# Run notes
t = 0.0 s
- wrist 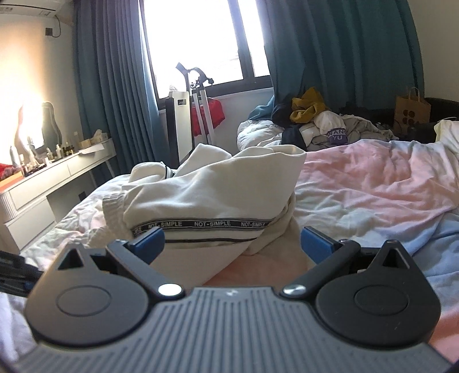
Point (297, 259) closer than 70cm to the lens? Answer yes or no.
Yes.
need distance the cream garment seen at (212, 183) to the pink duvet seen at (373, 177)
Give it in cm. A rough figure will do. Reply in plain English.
Somewhere around 37cm.
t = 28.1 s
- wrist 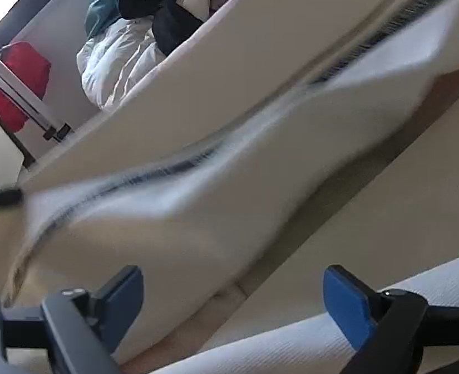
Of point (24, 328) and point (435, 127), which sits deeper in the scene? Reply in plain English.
Point (435, 127), it's more distant.
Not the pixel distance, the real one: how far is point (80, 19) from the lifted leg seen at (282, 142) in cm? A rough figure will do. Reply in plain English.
Close to 143cm.
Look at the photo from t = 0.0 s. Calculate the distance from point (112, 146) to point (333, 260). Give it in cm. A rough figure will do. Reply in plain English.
Roughly 202cm in a straight line.
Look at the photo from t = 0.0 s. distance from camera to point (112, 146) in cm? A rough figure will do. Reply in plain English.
About 171cm.
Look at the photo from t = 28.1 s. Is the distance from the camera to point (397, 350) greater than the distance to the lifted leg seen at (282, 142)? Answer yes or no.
No.
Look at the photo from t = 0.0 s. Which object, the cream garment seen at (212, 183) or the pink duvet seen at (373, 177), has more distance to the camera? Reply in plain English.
It's the pink duvet.
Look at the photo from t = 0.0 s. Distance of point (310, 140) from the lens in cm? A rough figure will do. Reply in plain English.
It's about 105cm away.
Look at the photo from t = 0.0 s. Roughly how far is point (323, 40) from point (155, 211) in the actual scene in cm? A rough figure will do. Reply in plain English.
roughly 163cm
